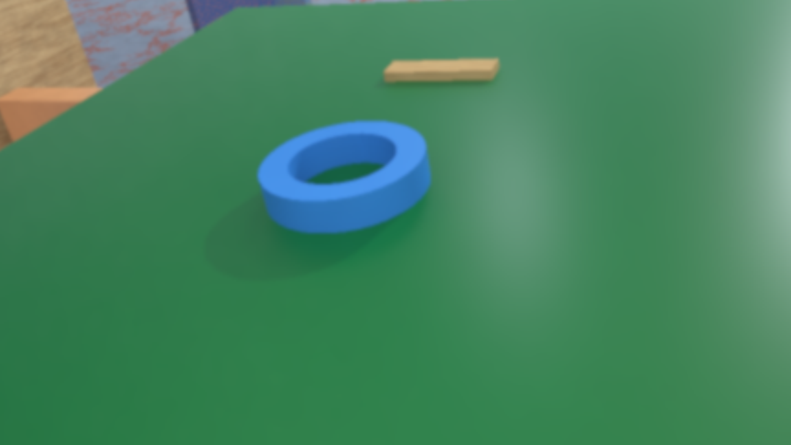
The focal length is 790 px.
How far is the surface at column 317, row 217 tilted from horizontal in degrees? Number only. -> 90
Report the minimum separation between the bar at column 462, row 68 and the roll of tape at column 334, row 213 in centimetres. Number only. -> 13.7
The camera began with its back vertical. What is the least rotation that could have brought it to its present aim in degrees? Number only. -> 31
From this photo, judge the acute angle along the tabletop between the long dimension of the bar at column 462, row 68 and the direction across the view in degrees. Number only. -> 19
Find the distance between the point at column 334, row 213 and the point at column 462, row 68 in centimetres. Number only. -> 25.6
